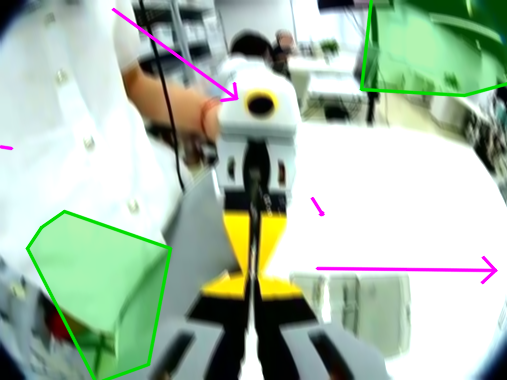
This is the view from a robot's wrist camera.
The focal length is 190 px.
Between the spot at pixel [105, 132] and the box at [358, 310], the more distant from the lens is the box at [358, 310].
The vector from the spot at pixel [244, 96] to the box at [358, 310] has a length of 0.320 meters.
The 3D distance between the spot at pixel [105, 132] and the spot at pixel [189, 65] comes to 1.968 meters.
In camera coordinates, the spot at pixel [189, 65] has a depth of 1.574 meters.
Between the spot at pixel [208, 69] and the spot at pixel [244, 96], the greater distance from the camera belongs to the spot at pixel [208, 69].
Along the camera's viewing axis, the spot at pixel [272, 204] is 0.153 meters out.
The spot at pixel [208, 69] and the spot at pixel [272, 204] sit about 2.666 meters from each other.
